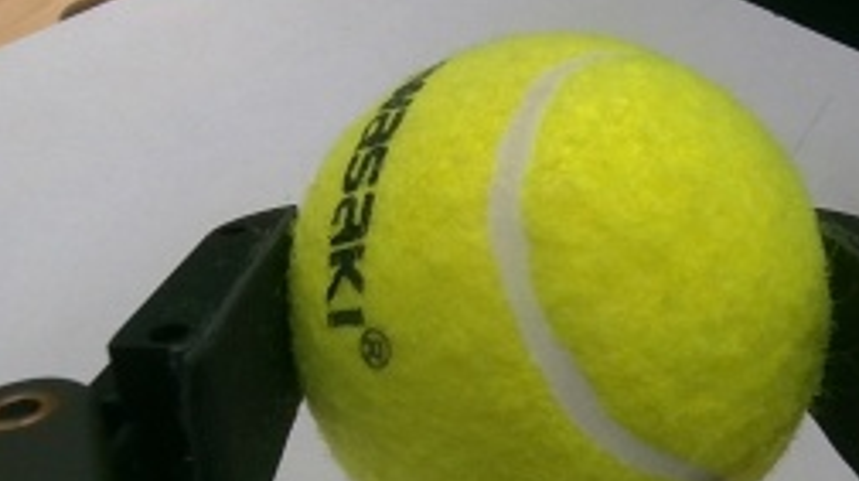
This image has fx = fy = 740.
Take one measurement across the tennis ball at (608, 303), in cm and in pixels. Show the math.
Physical size: about 6.4 cm
Opposite edges: (291, 303), (826, 303)
Apparent size = 826 - 291 = 535 px
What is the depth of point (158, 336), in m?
0.076
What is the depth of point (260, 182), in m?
0.287
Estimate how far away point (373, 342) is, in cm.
8.1
